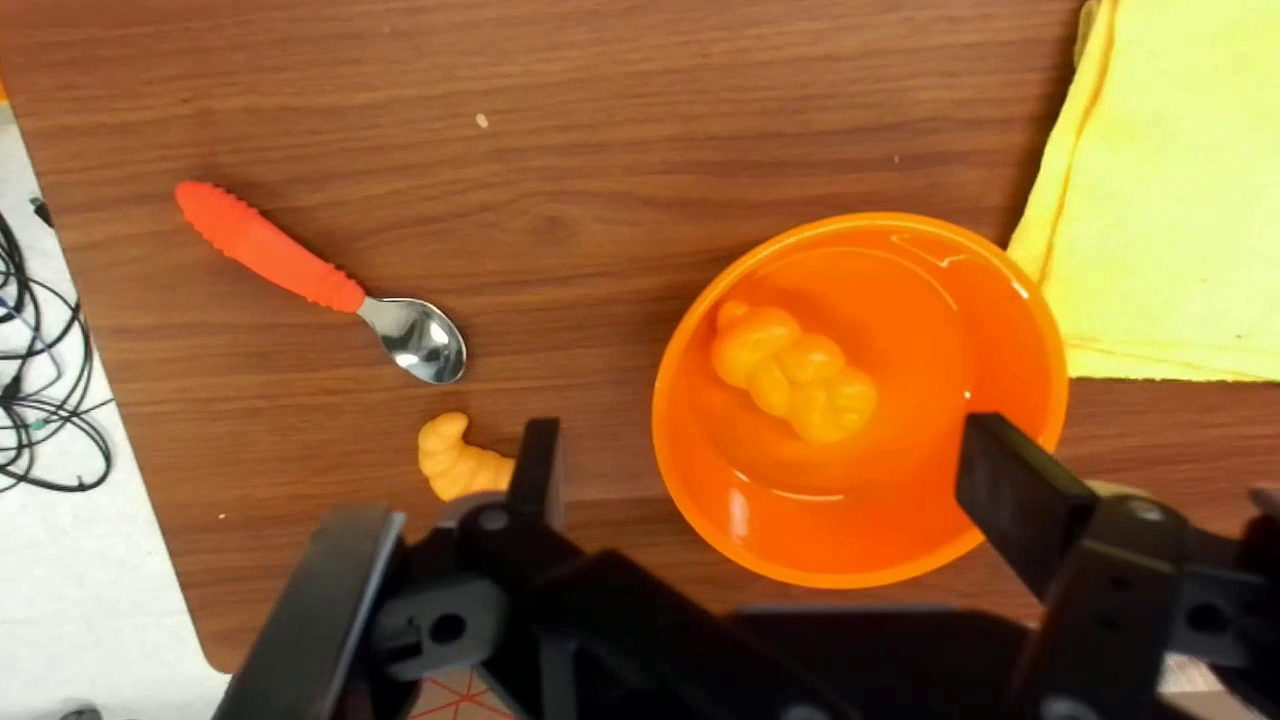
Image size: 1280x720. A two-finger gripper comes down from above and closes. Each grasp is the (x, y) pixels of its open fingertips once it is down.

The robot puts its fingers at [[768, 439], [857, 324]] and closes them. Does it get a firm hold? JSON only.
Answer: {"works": true}

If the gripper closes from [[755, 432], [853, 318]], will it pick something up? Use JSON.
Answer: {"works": true}

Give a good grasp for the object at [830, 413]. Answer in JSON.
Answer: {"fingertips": [[749, 423], [839, 314]]}

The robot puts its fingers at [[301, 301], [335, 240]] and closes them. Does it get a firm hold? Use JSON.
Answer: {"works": true}

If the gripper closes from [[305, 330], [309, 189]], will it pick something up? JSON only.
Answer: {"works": true}

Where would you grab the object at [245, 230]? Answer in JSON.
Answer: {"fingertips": [[311, 316], [352, 240]]}

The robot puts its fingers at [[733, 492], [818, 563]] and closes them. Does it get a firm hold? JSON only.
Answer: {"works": false, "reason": "slips"}

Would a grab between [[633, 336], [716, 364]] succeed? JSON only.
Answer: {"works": true}

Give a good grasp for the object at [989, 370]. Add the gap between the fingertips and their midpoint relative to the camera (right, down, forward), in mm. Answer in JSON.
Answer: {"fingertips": [[655, 488], [723, 449]], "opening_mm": 37, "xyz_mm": [23, 50, 335]}

